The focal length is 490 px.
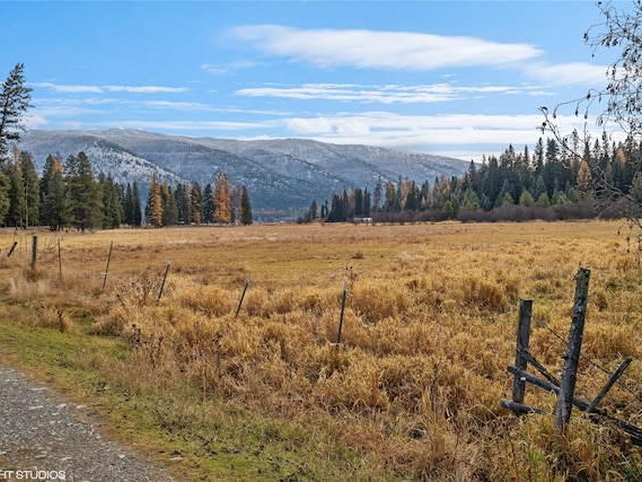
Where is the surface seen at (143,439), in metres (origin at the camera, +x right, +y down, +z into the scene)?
(-2.19, 2.45, 6.13)

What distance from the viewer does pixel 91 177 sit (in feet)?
255

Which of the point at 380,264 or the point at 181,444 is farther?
the point at 380,264

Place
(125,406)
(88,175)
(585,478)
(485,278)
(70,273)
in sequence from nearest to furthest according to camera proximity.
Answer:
1. (585,478)
2. (125,406)
3. (485,278)
4. (70,273)
5. (88,175)

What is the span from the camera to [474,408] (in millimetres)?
7449

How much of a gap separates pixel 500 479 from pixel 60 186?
81.3 metres

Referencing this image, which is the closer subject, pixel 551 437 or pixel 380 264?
pixel 551 437

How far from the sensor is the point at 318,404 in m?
7.86

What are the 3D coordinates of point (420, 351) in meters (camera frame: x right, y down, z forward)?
(1.97, 2.20, 9.68)

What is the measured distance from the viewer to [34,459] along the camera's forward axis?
547 centimetres

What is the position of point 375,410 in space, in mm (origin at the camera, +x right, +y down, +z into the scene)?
(841, 2622, 7571)

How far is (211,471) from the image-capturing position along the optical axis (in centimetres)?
536

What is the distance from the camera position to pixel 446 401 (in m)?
7.13

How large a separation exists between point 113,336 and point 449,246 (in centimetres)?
2757

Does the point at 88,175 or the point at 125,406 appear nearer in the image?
the point at 125,406

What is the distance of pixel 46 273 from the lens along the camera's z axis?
20297 mm

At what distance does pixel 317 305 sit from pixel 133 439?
27.8 feet

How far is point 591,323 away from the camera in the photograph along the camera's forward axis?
11.0m

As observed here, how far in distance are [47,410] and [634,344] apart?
1045 centimetres

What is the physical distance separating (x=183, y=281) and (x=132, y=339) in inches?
294

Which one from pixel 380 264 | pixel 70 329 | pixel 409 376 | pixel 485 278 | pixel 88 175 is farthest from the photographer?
pixel 88 175

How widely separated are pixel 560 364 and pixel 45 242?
5073cm

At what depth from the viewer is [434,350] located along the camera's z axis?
989 cm
